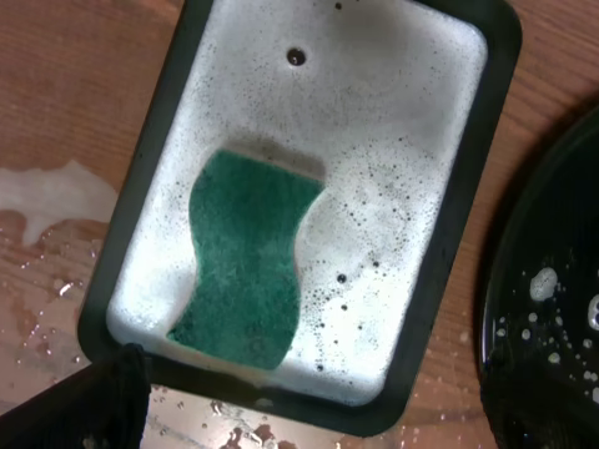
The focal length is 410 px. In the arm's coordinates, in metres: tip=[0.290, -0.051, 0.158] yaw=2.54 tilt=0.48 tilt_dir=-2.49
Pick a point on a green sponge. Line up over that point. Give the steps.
Green sponge: pixel (246, 255)
Where the gripper would land: (272, 280)
Offset right in the image ≈ -0.016 m
Offset up in the image ≈ 0.016 m
Image right, in the arm's axes = (cos(yaw), sin(yaw)) = (cos(2.54), sin(2.54)) = (-0.824, 0.566)
Image up, in the arm's axes = (-sin(yaw), cos(yaw)) = (-0.566, -0.824)
Move = offset right · image right + offset up · image up = -0.016 · (-0.824, 0.566) + 0.016 · (-0.566, -0.824) = (0.004, -0.022) m
Goal = tip + move = (0.290, -0.051) + (0.004, -0.022) = (0.294, -0.073) m
Length of the move = √(0.004² + (-0.022)²) = 0.022 m
Lined up to begin with (within 0.02 m)? 0.022 ≥ 0.02, so no
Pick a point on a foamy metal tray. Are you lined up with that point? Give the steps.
Foamy metal tray: pixel (414, 112)
Where the gripper would land: (272, 280)
Offset right in the image ≈ 0.088 m
Offset up in the image ≈ 0.107 m
Image right, in the arm's axes = (cos(yaw), sin(yaw)) = (cos(2.54), sin(2.54)) = (-0.824, 0.566)
Image up, in the arm's axes = (-sin(yaw), cos(yaw)) = (-0.566, -0.824)
Move = offset right · image right + offset up · image up = 0.088 · (-0.824, 0.566) + 0.107 · (-0.566, -0.824) = (-0.133, -0.038) m
Goal = tip + move = (0.290, -0.051) + (-0.133, -0.038) = (0.157, -0.089) m
Length of the move = √((-0.133)² + (-0.038)²) = 0.138 m
Lined up (within 0.02 m)? 0.138 ≥ 0.02, so no
